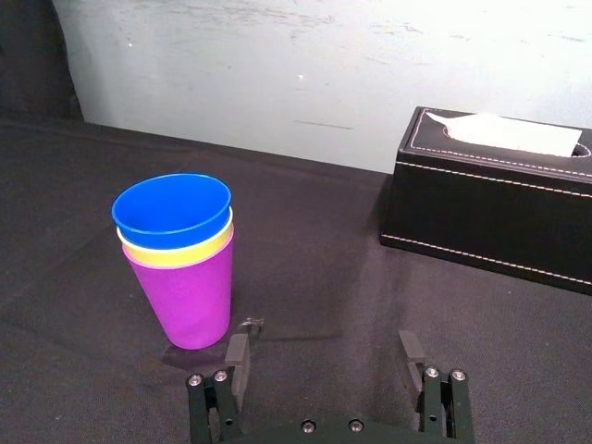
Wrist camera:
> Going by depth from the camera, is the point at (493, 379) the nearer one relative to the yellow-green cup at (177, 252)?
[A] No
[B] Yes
A
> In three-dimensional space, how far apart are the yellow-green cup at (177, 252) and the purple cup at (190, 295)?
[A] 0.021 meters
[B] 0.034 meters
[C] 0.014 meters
B
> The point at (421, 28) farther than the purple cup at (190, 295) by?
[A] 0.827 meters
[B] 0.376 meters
B
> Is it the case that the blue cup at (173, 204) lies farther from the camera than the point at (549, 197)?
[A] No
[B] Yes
A
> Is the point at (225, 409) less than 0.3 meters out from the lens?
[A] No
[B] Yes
B
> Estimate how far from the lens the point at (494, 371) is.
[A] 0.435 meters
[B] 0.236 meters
B
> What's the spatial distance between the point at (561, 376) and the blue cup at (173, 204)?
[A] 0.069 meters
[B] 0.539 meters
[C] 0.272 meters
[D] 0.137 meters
C
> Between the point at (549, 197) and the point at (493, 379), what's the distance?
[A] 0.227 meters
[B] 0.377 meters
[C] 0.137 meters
C
